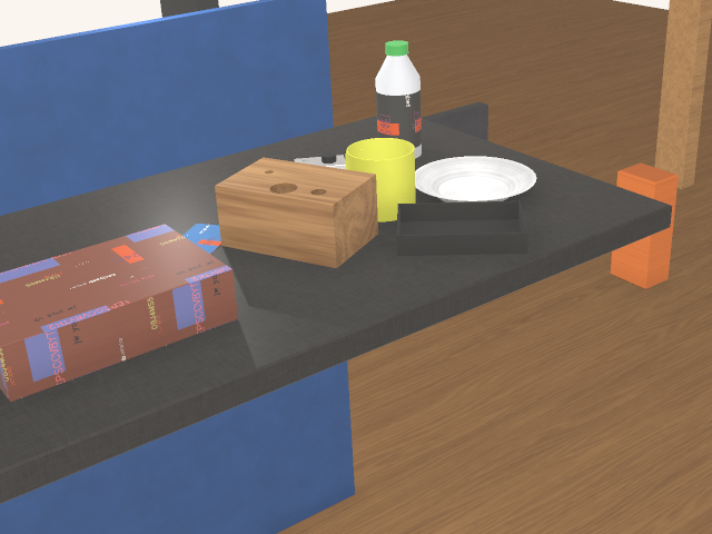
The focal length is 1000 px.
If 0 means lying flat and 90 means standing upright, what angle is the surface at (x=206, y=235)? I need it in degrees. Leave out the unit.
0
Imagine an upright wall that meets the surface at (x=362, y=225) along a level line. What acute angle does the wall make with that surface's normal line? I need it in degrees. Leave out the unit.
90
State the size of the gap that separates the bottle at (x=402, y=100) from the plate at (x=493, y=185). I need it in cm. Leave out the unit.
6.8
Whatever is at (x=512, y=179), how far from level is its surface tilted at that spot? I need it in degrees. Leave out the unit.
27
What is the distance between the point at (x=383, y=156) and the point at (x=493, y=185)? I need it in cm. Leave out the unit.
14.3
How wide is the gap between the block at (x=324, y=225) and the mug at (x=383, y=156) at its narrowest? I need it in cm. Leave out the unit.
2.8
